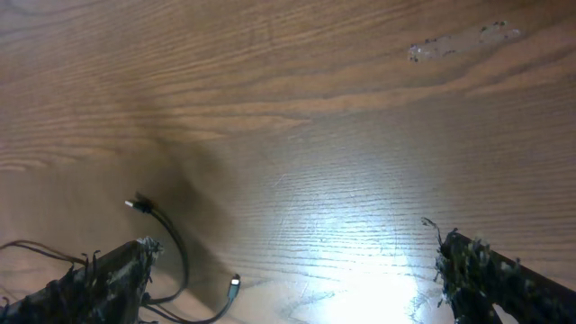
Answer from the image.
### Roughly how far is the spot at pixel x=550, y=41 from the spot at pixel x=420, y=299 in the actual scene? Give it in meters. Leave out the unit.
0.249

### how far the spot at pixel x=162, y=92 from the spot at pixel x=259, y=259
Give it in meters. Leave out the unit.
0.238

### The spot at pixel x=420, y=299 or the spot at pixel x=259, y=259: which one is farther away from the camera?
spot at pixel x=259, y=259

### Estimate how far from the lens the spot at pixel x=550, y=41 is. Give it in meters. Leave out the unit.
0.222

### What's the camera depth reading for the spot at pixel x=49, y=268? Give it in meters. Leave out the unit.
0.516

### Check the photo: how much farther is the spot at pixel x=162, y=92 than the spot at pixel x=286, y=67? Give it in meters. Leave out the unit.
0.062

### Quick sanity check: the spot at pixel x=513, y=245 more than 0.5 m out from the camera?
No.

### Please give distance of the spot at pixel x=49, y=268 from the spot at pixel x=513, y=245. Give it in meters. Leave out the unit.
0.683

